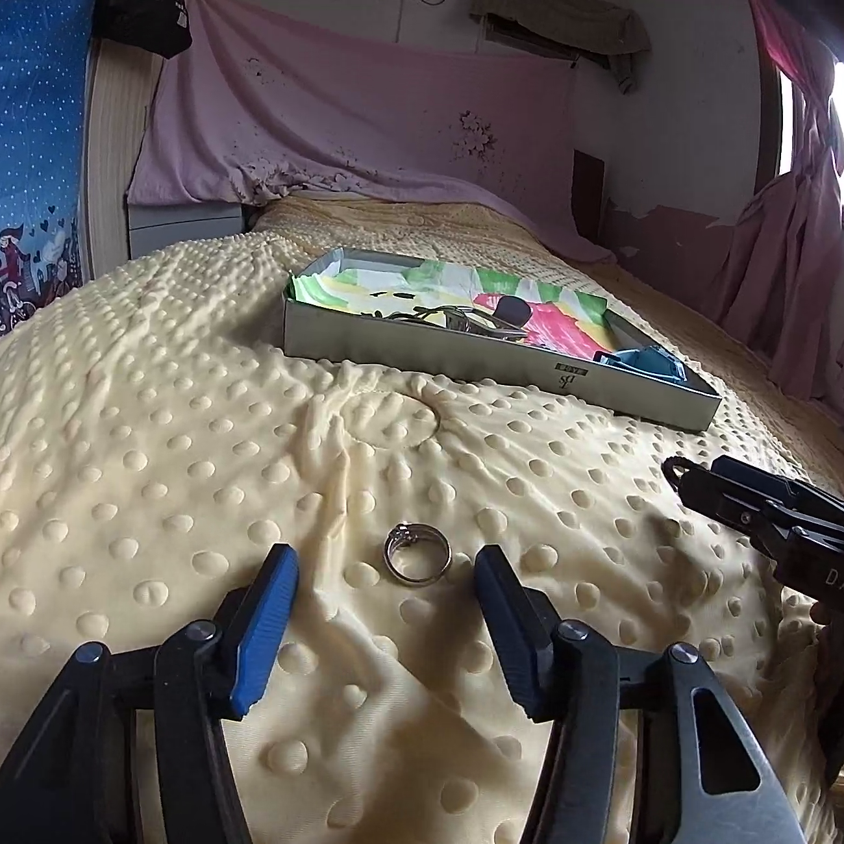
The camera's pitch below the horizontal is 32 deg.
